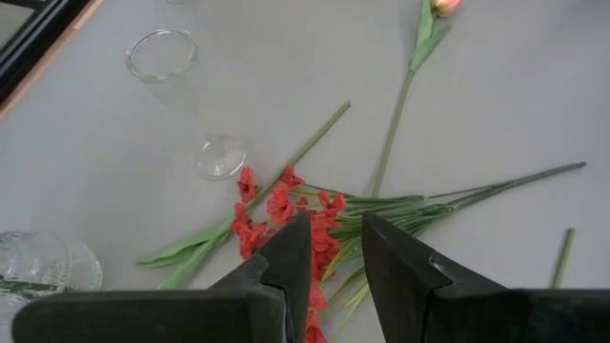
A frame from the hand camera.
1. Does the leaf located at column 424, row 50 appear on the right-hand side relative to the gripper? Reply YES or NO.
YES
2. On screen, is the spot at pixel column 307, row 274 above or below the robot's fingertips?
Below
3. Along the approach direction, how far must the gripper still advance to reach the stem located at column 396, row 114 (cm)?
25.4 centimetres
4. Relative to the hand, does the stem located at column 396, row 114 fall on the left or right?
Right
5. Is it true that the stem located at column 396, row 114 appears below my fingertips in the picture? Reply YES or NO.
NO
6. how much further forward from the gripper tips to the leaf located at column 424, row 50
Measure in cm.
31.3 centimetres
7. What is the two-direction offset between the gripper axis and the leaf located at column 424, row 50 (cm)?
13.3 centimetres to the right / 6.9 centimetres up
